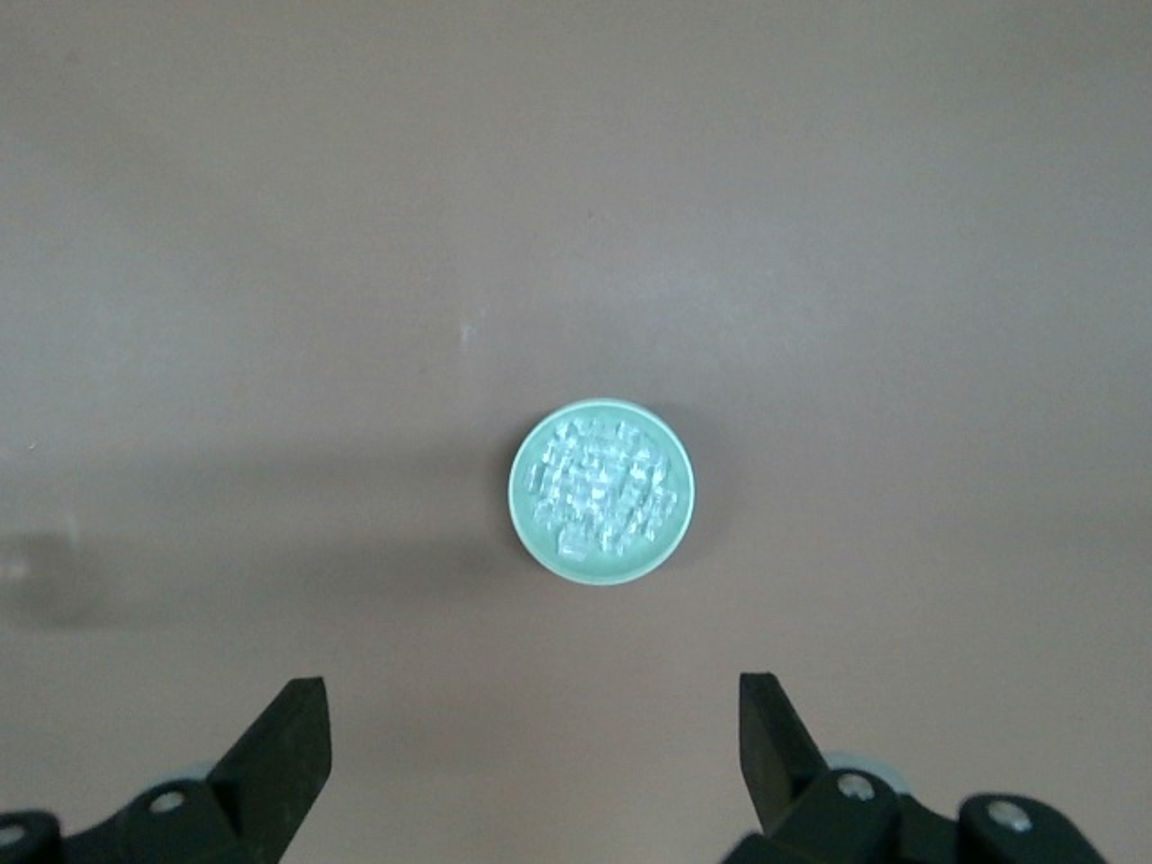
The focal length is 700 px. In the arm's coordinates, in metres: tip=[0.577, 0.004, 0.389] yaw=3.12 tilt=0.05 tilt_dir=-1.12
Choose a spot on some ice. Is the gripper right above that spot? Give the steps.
Ice: at (598, 483)
Where the gripper would land: (571, 476)
Gap right in the image ≈ 0.020 m
Gap up in the image ≈ -0.006 m
Image right, in the arm's axes = (cos(yaw), sin(yaw)) = (cos(3.12), sin(3.12)) = (-1.000, 0.022)
Image up, in the arm's axes = (-sin(yaw), cos(yaw)) = (-0.022, -1.000)
Move = gap right × image right + gap up × image up = 0.020 × (-1.000, 0.022) + (-0.006) × (-0.022, -1.000) = (-0.020, 0.006) m
Target = tip + move = (0.577, 0.004) + (-0.020, 0.006) = (0.557, 0.010) m
Distance to move = √((-0.020)² + 0.006²) = 0.021 m
Lined up (within 0.02 m)? 0.021 ≥ 0.02, so no
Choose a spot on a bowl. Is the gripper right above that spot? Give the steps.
Bowl: at (526, 519)
Where the gripper would land: (571, 476)
Gap right in the image ≈ -0.034 m
Gap up in the image ≈ -0.031 m
Image right, in the arm's axes = (cos(yaw), sin(yaw)) = (cos(3.12), sin(3.12)) = (-1.000, 0.022)
Image up, in the arm's axes = (-sin(yaw), cos(yaw)) = (-0.022, -1.000)
Move = gap right × image right + gap up × image up = -0.034 × (-1.000, 0.022) + (-0.031) × (-0.022, -1.000) = (0.035, 0.030) m
Target = tip + move = (0.577, 0.004) + (0.035, 0.030) = (0.612, 0.034) m
Distance to move = √(0.035² + 0.030²) = 0.046 m
Lined up (within 0.02 m)? 0.046 ≥ 0.02, so no
